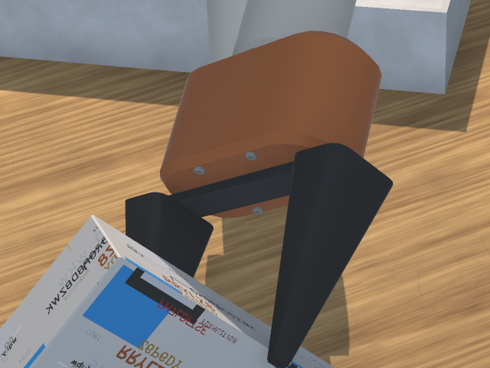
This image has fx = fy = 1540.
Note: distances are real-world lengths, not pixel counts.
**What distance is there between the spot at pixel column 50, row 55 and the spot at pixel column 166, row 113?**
I get 14 cm.

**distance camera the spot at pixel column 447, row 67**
Roughly 126 cm.

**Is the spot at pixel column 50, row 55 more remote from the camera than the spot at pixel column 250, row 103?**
Yep

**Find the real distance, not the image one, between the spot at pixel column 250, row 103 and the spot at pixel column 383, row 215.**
Around 44 cm, point to point.

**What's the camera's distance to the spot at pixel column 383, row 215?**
Estimated at 112 cm.

